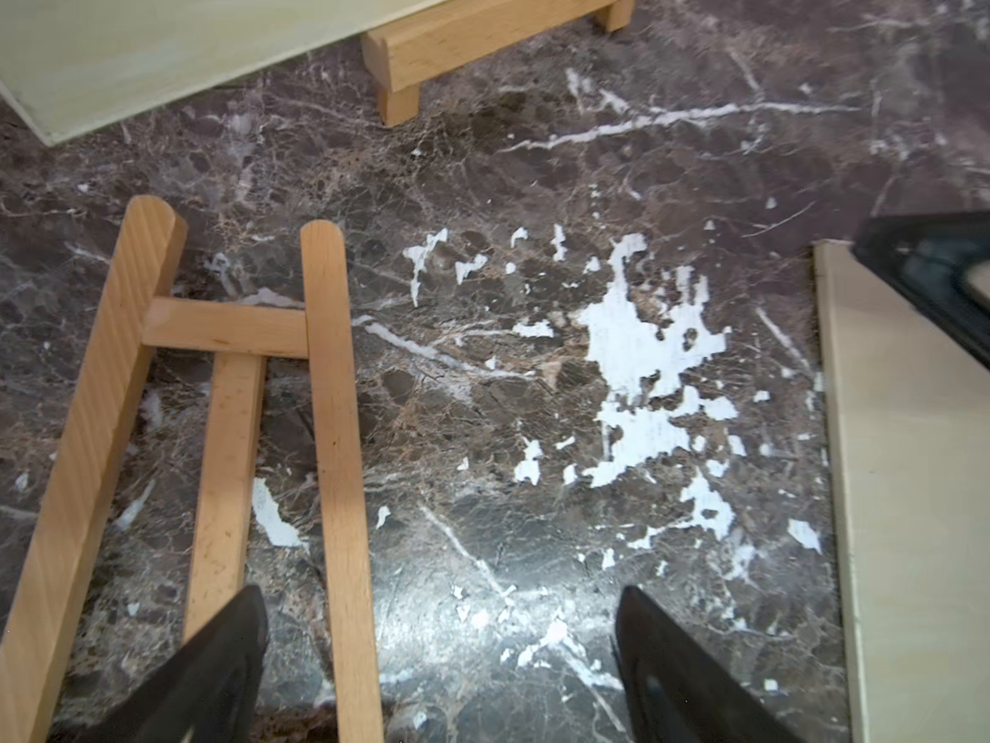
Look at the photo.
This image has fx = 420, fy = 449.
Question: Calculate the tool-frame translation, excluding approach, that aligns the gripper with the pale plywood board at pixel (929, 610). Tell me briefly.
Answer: Slide 30.8 cm right and 15.5 cm down.

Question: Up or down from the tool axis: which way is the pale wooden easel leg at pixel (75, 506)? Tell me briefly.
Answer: It's down in the gripper's frame.

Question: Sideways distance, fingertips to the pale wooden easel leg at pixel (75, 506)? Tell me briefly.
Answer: Something like 13.8 cm left.

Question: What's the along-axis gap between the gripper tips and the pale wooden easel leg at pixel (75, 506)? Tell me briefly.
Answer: The pale wooden easel leg at pixel (75, 506): 5.7 cm.

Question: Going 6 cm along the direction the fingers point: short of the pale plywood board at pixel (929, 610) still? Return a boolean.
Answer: True

